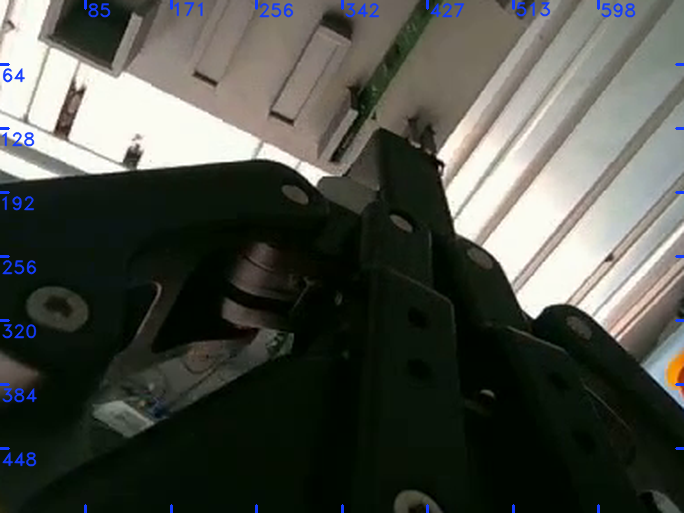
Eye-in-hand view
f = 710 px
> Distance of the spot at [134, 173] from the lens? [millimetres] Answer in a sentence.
The distance between the lens and the spot at [134, 173] is 103 mm.
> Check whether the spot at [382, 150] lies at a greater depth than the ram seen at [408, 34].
No
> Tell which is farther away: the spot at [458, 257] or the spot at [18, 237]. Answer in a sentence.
Of the spot at [458, 257] and the spot at [18, 237], the more distant from the viewpoint is the spot at [458, 257].
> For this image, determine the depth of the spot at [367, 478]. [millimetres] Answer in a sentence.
The z-distance from the camera to the spot at [367, 478] is 70 mm.
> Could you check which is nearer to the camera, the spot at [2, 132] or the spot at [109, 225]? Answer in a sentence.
In this photo, of the spot at [2, 132] and the spot at [109, 225], the one closer to the camera is the spot at [109, 225].
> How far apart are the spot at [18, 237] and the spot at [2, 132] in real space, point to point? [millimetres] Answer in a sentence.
The straight-line distance between the spot at [18, 237] and the spot at [2, 132] is 339 mm.
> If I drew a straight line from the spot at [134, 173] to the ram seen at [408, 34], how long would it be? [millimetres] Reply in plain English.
Straight-line distance, the spot at [134, 173] to the ram seen at [408, 34]: 247 mm.
